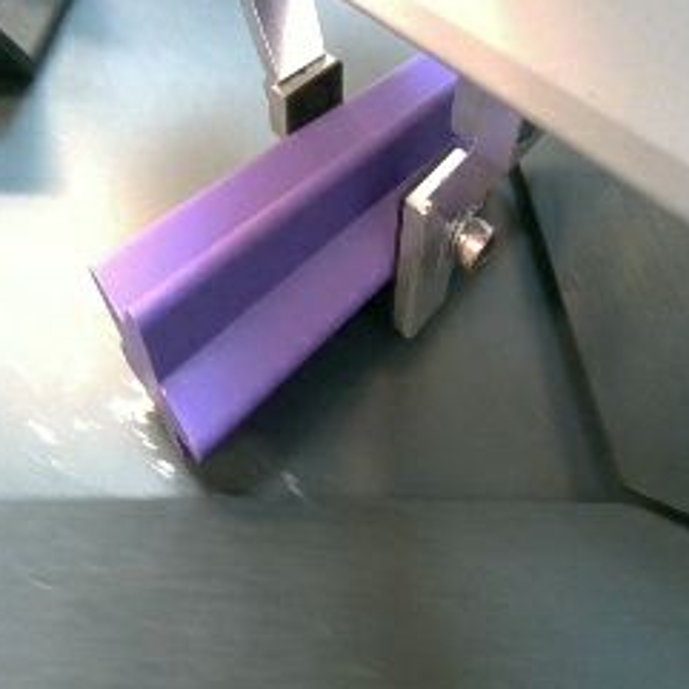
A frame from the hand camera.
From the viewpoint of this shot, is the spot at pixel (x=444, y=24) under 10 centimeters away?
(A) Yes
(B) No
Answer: (A) Yes
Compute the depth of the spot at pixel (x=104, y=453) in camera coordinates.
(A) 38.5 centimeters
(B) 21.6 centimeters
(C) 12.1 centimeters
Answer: (C) 12.1 centimeters
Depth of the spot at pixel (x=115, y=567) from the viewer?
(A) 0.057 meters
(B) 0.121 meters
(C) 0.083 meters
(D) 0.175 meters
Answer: (C) 0.083 meters
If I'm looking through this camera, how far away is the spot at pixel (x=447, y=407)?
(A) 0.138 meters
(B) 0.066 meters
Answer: (A) 0.138 meters
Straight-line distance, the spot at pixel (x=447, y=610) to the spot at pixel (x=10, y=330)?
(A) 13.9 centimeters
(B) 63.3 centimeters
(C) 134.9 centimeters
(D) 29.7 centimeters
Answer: (A) 13.9 centimeters
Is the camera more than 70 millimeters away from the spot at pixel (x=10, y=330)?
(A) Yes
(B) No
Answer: (A) Yes
